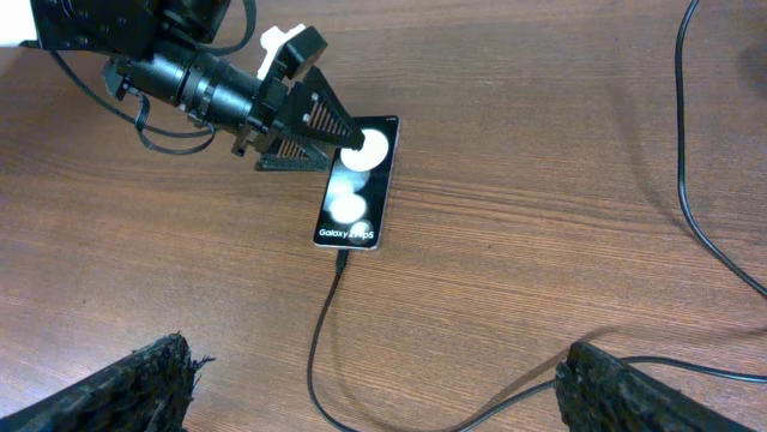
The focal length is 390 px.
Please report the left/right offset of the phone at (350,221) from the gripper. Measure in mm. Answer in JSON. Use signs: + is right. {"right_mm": -33}
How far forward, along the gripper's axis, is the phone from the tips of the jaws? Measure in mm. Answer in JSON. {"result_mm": 295}
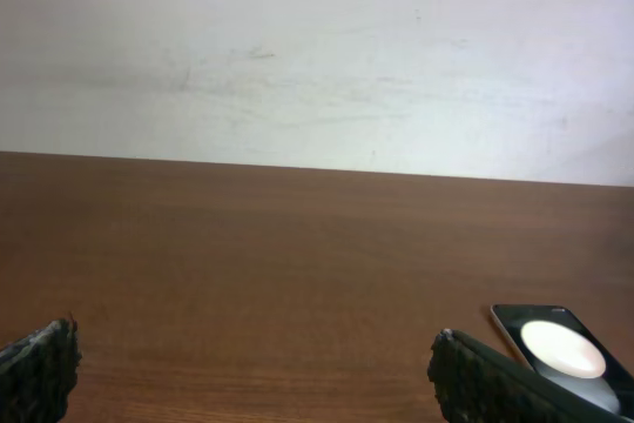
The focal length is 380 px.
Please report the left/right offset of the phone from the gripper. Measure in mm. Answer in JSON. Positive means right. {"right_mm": 240}
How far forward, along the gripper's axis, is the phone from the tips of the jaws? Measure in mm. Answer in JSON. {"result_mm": 154}
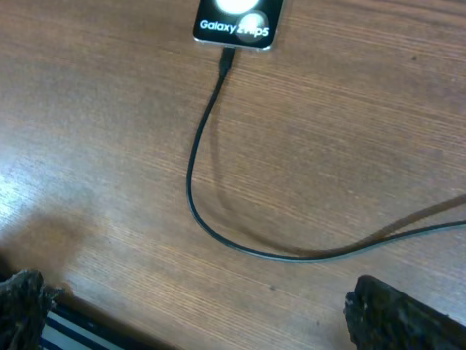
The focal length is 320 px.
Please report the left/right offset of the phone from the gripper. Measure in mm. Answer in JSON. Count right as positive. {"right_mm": 30}
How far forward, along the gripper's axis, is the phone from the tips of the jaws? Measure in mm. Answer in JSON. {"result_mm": 231}
